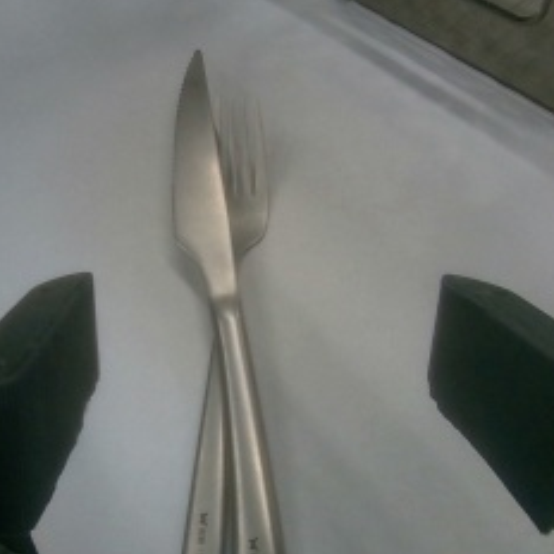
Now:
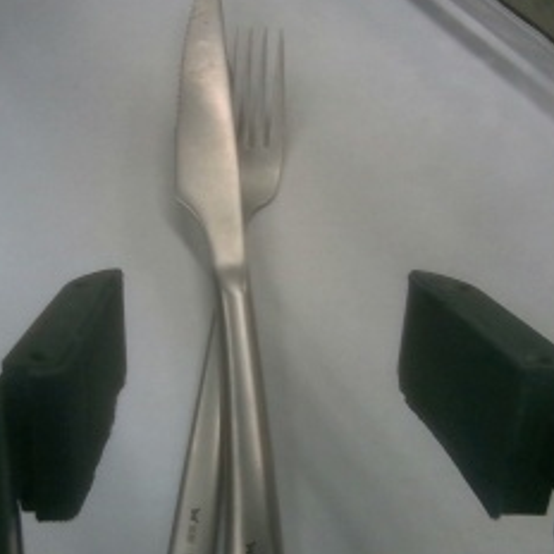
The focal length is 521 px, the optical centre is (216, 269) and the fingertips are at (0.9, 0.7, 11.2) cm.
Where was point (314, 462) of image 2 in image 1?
[310, 466]
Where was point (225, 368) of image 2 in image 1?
[224, 386]
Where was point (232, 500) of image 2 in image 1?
[236, 503]
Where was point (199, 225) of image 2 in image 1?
[196, 265]
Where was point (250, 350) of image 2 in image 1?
[245, 368]
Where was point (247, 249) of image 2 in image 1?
[239, 281]
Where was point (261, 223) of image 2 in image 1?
[252, 259]
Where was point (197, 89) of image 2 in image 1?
[188, 151]
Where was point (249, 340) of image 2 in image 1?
[244, 359]
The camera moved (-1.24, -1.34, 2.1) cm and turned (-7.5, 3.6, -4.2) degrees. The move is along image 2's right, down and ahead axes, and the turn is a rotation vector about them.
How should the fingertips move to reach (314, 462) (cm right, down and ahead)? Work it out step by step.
Match in image 1: (310, 466)
Lens distortion: small
With the camera's turn undone = (310, 466) rotated by (7.5, -3.6, 4.2) degrees = (262, 395)
Shift in y = 395 - 462 = -67 px
Pixels from centre = 395 - 269 = 126 px
Depth = (focal length * move down - pixels from centre * move ahead) / shift = (521 * (-1.34) - 126 * 2.1) / (-67) = (-698.14 - 264.6) / (-67) = -962.74 / (-67) = 14.4 cm
Right of the camera = (x - centre x) * depth / focal length = (314 - 216) * 14.4 / 521 = 2.7 cm
Down from the camera = (y - centre y) * depth / focal length = (462 - 269) * 14.4 / 521 = 5.3 cm
Offset = (right, down, depth) - fingertips = (2.7, 5.3, 14.4) - (0.9, 0.7, 11.2) = (1.8, 4.6, 3.2) cm
Is that point where the fingertips would close? no
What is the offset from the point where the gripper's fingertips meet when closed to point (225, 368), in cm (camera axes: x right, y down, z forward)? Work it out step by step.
Match in image 1: (224, 386)
Lens distortion: small
With the camera's turn undone = (224, 386) rotated by (7.5, -3.6, 4.2) degrees = (185, 315)
Shift in y = 315 - 368 = -53 px
Pixels from centre = 315 - 269 = 46 px
Depth = (focal length * move down - pixels from centre * move ahead) / shift = (521 * (-1.34) - 46 * 2.1) / (-53) = (-698.14 - 96.6) / (-53) = -794.74 / (-53) = 15.0 cm
Right of the camera = (x - centre x) * depth / focal length = (225 - 216) * 15.0 / 521 = 0.3 cm
Down from the camera = (y - centre y) * depth / focal length = (368 - 269) * 15.0 / 521 = 2.9 cm
Offset = (right, down, depth) - fingertips = (0.3, 2.9, 15.0) - (0.9, 0.7, 11.2) = (-0.6, 2.2, 3.8) cm
Is that point where the fingertips would close? no
